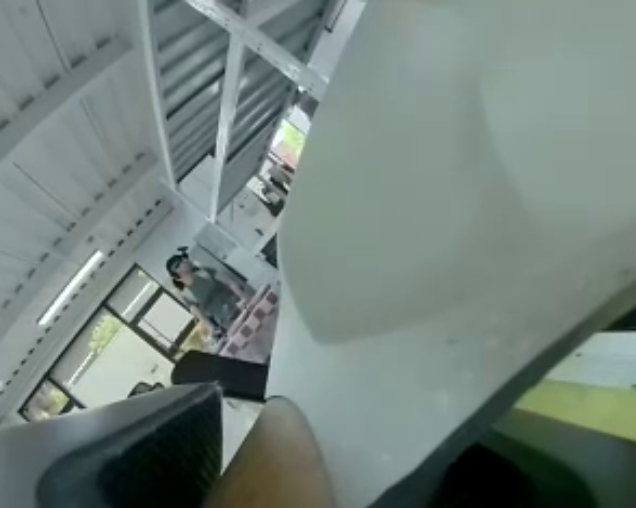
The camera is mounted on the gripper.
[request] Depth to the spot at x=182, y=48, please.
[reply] The camera is 124.1cm from the spot at x=182, y=48.
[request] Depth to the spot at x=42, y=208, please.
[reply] The camera is 257.4cm from the spot at x=42, y=208.
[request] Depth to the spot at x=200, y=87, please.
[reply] The camera is 166.1cm from the spot at x=200, y=87.
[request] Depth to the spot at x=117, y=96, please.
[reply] The camera is 250.9cm from the spot at x=117, y=96.
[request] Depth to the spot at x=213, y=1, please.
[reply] The camera is 74.5cm from the spot at x=213, y=1.
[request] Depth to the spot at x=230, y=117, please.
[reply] The camera is 116.5cm from the spot at x=230, y=117.
